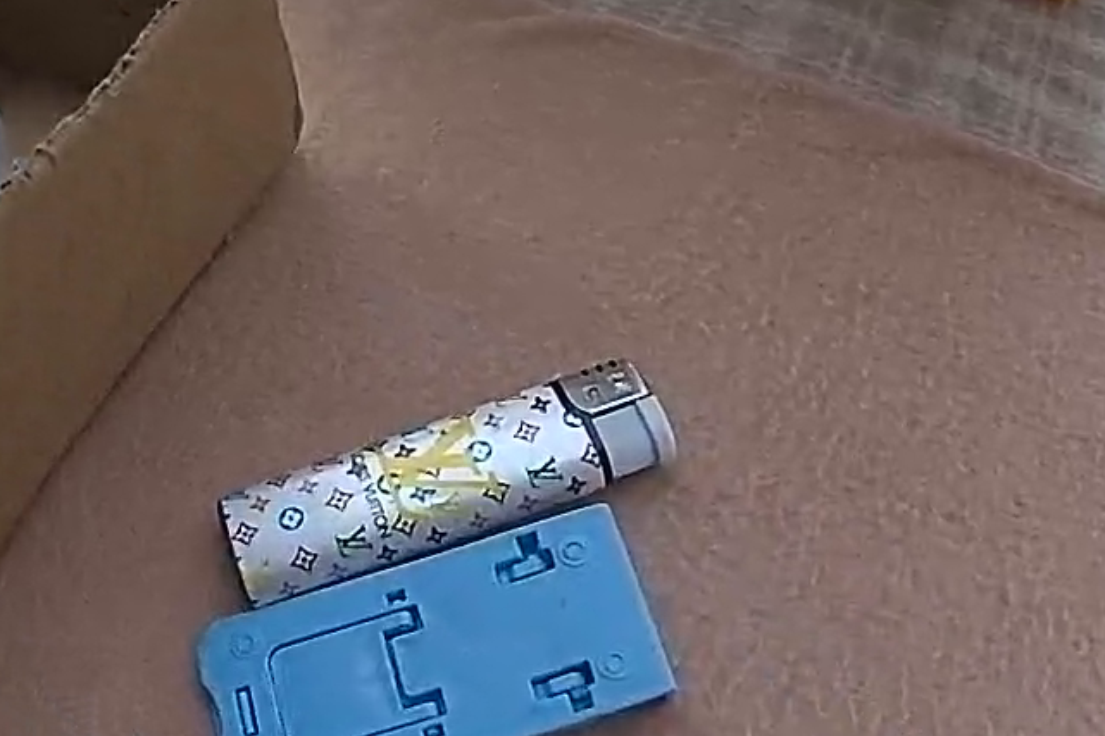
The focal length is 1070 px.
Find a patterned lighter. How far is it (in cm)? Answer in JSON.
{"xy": [449, 474], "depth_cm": 18.8}
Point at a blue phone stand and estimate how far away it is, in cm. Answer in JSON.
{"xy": [430, 666], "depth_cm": 17.6}
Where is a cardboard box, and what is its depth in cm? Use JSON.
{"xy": [80, 297], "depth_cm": 18.4}
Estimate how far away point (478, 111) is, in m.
0.249
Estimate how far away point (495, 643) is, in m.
0.176
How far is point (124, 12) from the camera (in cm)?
23.0
